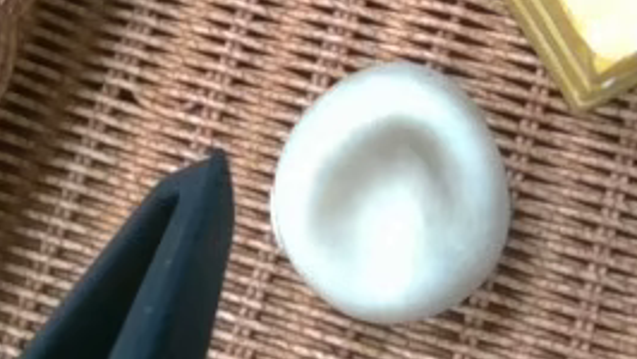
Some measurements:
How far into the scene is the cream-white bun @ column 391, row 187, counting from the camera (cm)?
18.4 cm
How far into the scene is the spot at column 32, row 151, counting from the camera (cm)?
22.9 cm
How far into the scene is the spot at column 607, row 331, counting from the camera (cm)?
19.9 cm
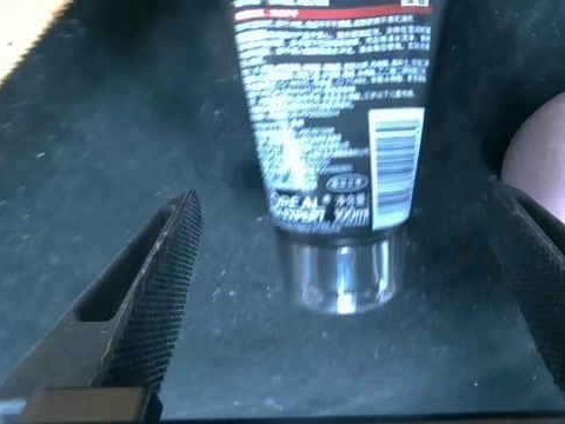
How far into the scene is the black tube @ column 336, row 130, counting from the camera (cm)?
11.2 cm
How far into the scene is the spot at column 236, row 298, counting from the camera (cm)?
19.0 cm
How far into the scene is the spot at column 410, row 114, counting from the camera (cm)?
11.2 cm
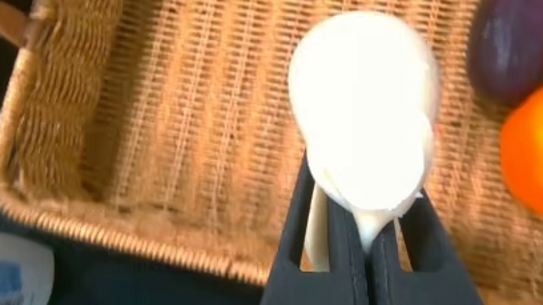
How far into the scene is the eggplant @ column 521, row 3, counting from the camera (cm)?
21.4 cm
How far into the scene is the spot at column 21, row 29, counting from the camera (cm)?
23.1 cm
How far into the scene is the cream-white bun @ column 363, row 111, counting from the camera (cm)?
7.7 cm
